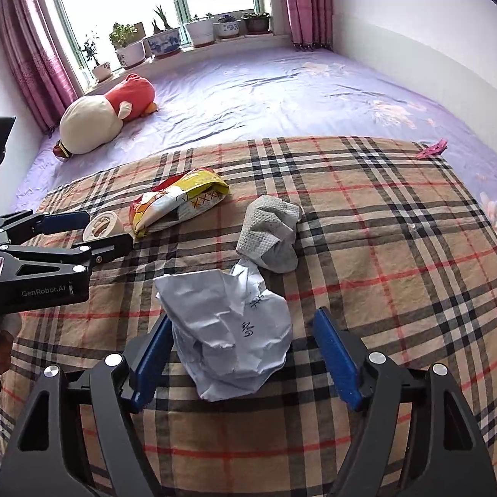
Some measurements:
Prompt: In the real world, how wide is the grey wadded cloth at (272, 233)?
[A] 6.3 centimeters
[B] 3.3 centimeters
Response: B

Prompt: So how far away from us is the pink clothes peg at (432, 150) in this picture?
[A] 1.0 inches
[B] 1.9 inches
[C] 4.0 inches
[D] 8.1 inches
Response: D

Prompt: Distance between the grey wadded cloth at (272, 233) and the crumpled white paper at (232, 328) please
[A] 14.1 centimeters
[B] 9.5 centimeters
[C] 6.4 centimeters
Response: C

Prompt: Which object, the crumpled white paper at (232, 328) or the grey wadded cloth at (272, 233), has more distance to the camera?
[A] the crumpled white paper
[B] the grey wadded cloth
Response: B

